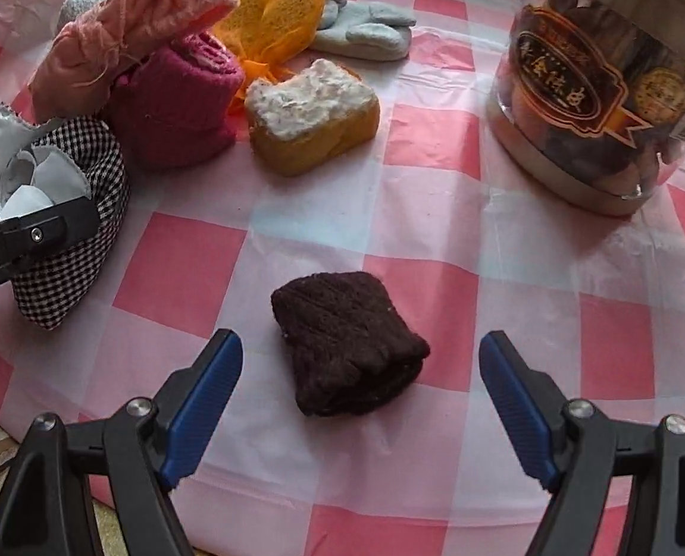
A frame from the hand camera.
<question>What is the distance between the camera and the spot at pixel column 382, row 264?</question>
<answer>163 millimetres</answer>
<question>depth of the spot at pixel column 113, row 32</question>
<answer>113 millimetres</answer>
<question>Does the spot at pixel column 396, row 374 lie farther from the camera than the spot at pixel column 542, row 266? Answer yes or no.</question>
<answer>No</answer>
